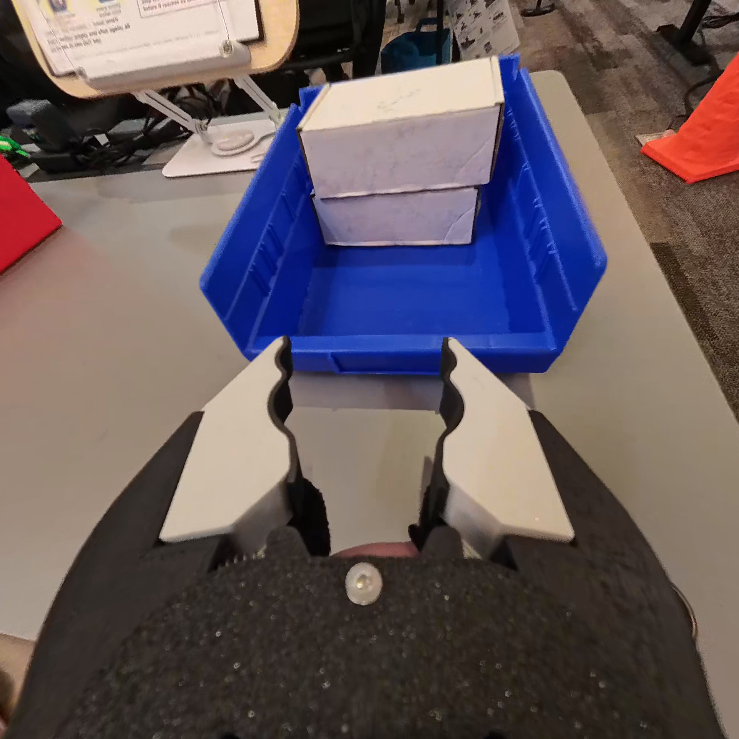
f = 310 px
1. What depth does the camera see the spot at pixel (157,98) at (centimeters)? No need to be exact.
45 cm.
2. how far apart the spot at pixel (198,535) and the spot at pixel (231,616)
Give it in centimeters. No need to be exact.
2 cm.
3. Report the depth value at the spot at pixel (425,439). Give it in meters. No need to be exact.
0.22 m.
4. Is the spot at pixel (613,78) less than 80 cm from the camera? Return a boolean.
False
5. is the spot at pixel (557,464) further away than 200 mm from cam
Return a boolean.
False
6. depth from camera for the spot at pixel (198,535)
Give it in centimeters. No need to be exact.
6 cm.
